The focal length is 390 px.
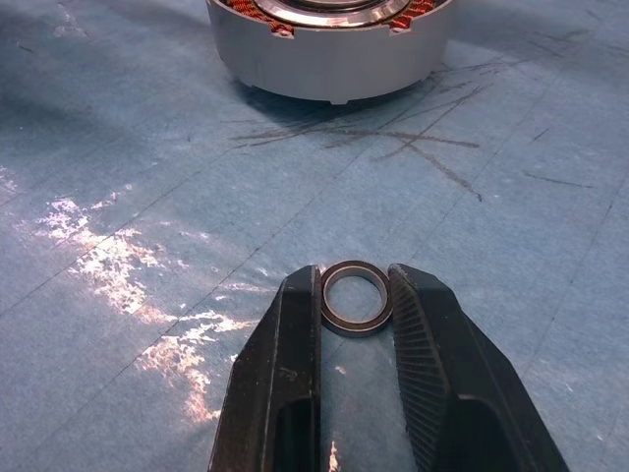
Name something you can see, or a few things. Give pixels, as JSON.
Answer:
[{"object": "small metal ring", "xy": [356, 298]}]

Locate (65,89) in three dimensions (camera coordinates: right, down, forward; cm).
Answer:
(-10.1, -6.1, 16.0)

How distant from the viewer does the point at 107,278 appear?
0.108 metres

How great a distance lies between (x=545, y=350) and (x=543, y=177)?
6.3cm

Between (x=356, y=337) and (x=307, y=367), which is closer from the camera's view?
(x=307, y=367)

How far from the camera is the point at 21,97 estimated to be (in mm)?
157

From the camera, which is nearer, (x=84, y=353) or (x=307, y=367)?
(x=307, y=367)

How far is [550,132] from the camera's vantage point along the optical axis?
0.143 metres

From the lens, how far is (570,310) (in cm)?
10.2

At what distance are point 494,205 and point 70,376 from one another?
0.128 m

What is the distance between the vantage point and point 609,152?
137 mm

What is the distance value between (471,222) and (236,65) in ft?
0.321

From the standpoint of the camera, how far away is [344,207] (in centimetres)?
12.3

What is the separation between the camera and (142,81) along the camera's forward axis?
16.2cm

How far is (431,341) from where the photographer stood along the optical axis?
68 mm

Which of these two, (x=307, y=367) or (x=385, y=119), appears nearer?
(x=307, y=367)

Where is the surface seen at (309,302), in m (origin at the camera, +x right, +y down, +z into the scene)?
(0.000, 0.013, 0.077)

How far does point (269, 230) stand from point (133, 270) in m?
0.040
